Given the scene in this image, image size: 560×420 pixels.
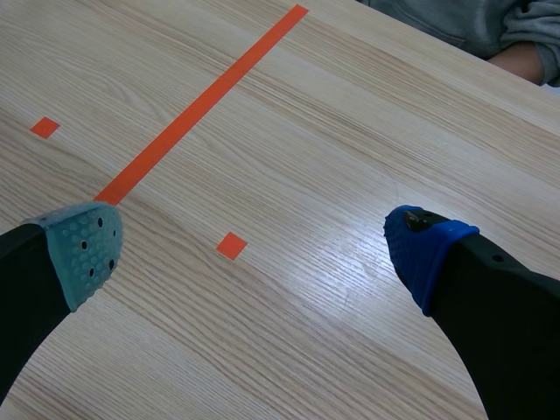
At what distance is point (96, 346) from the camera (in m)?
0.253

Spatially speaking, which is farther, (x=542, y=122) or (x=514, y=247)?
(x=542, y=122)

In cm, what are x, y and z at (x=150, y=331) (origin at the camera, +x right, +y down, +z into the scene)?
(-10.4, 9.5, 26.3)

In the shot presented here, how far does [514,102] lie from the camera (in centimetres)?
43.6

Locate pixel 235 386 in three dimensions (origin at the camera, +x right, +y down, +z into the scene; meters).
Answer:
(-0.037, 0.133, 0.254)

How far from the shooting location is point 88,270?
96mm

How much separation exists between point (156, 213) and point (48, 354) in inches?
5.20

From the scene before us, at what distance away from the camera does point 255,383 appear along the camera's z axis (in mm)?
257

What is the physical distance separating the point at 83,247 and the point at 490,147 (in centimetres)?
43.0

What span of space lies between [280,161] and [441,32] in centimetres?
47.7

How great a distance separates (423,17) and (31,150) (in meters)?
0.626

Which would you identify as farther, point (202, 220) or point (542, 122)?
point (542, 122)

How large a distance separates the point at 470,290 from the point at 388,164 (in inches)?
11.86

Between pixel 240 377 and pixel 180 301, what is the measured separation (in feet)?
0.247

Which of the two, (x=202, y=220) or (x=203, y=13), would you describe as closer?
(x=202, y=220)

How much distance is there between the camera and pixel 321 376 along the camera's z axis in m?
0.265

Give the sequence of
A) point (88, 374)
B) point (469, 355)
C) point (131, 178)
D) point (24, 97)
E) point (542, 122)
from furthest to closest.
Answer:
point (542, 122), point (24, 97), point (131, 178), point (88, 374), point (469, 355)

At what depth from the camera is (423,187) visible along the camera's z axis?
358 mm

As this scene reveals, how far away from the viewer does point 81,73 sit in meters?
0.365

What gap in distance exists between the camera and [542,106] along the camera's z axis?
0.439m

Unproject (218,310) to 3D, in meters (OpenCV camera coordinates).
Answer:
(-0.054, 0.083, 0.277)

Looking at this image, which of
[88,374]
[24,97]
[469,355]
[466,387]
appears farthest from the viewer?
[24,97]

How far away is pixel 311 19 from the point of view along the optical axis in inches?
17.98
